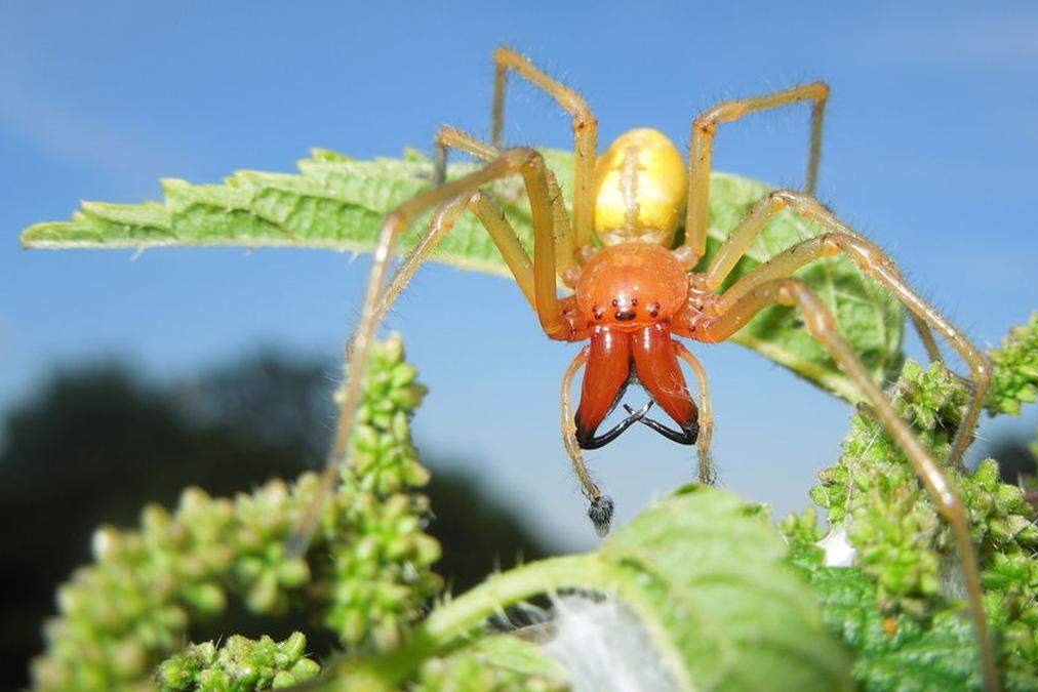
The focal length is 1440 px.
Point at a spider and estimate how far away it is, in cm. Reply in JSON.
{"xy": [654, 288], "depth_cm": 5.4}
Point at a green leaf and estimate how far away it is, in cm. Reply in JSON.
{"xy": [377, 188], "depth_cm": 5.0}
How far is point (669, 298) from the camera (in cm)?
5.4
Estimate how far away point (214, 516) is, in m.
0.026
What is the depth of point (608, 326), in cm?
5.4
